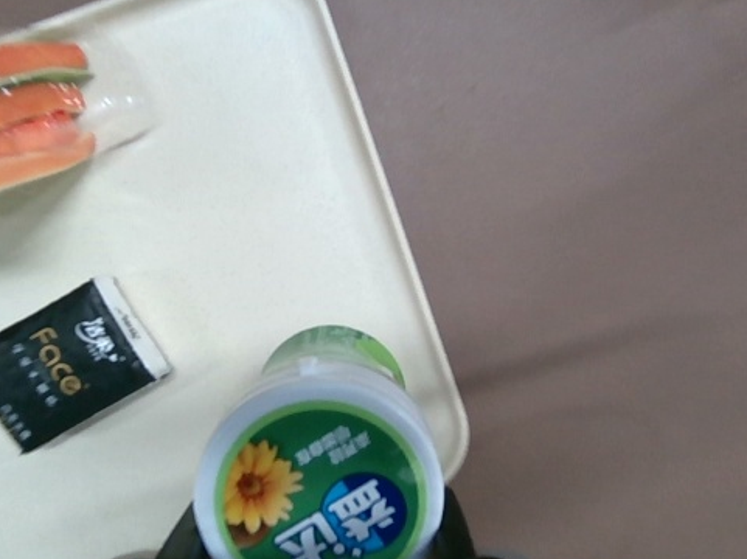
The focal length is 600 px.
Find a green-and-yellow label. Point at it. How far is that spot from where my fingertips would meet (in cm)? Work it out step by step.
Where the fingertips would meet: at (331, 512), depth ≈ 15.5 cm
Green-and-yellow label: at (320, 491), depth ≈ 13.2 cm
Ahead = object depth − fingertip depth = 13.2 − 15.5 = -2.3 cm
Right of the fingertips ≈ -0.1 cm
Down from the fingertips ≈ -1.3 cm
Straight-line distance = √(ahead² + right² + down²) = √((-2.3)² + (-0.1)² + (-1.3)²) = 2.6 cm
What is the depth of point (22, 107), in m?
0.237
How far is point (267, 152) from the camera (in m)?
0.283
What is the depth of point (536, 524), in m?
0.314
